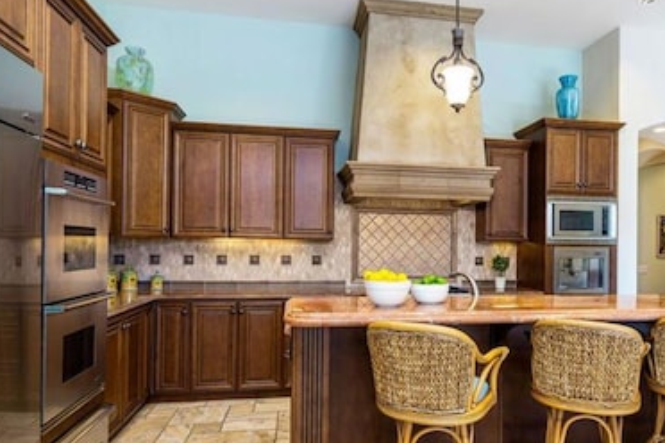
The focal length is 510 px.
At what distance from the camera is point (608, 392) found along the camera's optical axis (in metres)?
1.99

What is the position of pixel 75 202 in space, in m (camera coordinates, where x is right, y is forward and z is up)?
(-1.27, 2.83, 0.09)

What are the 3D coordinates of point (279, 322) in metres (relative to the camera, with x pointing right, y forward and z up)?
(-0.43, 4.54, -0.88)

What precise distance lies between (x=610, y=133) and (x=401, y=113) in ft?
6.79

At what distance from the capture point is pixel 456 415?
6.47ft

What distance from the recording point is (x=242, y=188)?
4.81 metres

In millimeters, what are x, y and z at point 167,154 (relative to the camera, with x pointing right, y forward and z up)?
(-1364, 4654, 561)

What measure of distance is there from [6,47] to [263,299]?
2.66 m

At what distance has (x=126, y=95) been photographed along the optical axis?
14.4 feet

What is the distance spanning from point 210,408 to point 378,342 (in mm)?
2741

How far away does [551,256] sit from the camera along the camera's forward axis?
462 cm

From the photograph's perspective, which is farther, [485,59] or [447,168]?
[485,59]

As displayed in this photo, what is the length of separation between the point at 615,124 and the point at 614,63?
2.24 ft

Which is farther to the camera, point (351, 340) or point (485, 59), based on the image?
point (485, 59)

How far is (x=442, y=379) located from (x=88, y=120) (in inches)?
96.6

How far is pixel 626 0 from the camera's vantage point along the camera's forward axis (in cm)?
423

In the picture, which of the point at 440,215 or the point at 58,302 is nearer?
the point at 58,302

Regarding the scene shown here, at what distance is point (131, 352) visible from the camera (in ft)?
13.2

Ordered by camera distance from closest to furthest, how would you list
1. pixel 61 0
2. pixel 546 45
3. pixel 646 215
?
pixel 61 0 → pixel 546 45 → pixel 646 215

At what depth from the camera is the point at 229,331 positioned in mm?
4504

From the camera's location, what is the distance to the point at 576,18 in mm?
4642

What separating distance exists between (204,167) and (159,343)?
5.11ft

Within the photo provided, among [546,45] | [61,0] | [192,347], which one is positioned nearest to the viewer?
[61,0]
